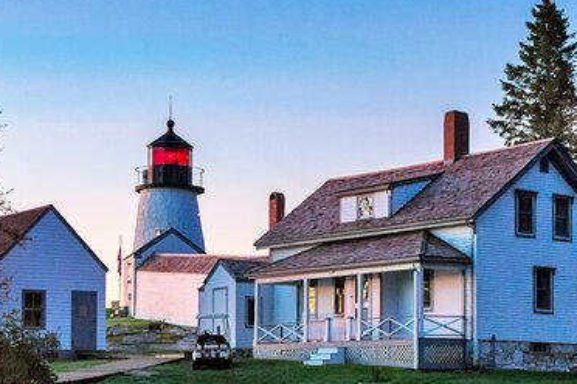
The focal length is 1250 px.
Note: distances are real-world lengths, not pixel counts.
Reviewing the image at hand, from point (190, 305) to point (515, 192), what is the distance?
26.9 meters

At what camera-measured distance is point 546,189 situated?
39556mm

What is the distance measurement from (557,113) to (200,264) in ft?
62.5

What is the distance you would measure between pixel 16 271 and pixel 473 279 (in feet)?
57.6

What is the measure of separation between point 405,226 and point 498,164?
11.7 ft

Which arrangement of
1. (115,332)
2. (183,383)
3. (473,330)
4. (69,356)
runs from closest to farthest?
(183,383), (473,330), (69,356), (115,332)

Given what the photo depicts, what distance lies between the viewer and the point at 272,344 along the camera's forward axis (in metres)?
42.1

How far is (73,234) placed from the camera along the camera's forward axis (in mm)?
46821

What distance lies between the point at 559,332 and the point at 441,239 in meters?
4.90

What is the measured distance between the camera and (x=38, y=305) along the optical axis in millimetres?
45979

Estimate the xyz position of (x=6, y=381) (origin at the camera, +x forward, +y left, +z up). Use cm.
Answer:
(2331, 529, -357)

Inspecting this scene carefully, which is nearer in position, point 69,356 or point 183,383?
point 183,383

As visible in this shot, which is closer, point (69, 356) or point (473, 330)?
point (473, 330)

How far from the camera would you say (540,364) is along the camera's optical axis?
1524 inches

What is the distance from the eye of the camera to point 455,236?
38.2 meters

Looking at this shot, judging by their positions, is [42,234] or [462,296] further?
[42,234]

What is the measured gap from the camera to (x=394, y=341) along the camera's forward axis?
1435 inches

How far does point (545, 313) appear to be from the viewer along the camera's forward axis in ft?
128

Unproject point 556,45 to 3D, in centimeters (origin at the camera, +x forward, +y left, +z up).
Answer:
(6342, -1353, 740)

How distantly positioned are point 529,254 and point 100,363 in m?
13.9

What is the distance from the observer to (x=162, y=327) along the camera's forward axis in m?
60.0

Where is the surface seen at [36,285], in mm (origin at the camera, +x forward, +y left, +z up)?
(45892, 9283, -3458)

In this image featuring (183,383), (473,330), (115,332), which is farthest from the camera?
(115,332)
